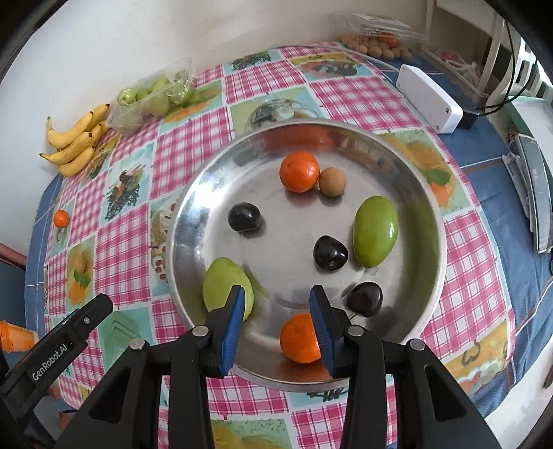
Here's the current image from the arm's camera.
What distance is the small tan fruit seen at (333, 181) from the camera at? It's roughly 6.8 inches from the lens.
Compare the orange tangerine seen at (299, 172) with the spot at (131, 93): which one is closer to the camera? Closer: the orange tangerine seen at (299, 172)
Let me know the depth of the round steel tray seen at (194, 221). That's 7.4 inches.
Could you check which is nearer to the camera, the spot at (320, 278) or the spot at (256, 74)? That would be the spot at (320, 278).
Say the depth of the spot at (293, 307). Depth: 6.6 inches.
How far is the small tan fruit seen at (333, 181) located from the orange tangerine seen at (299, 172)? Roughly 1.2 inches.
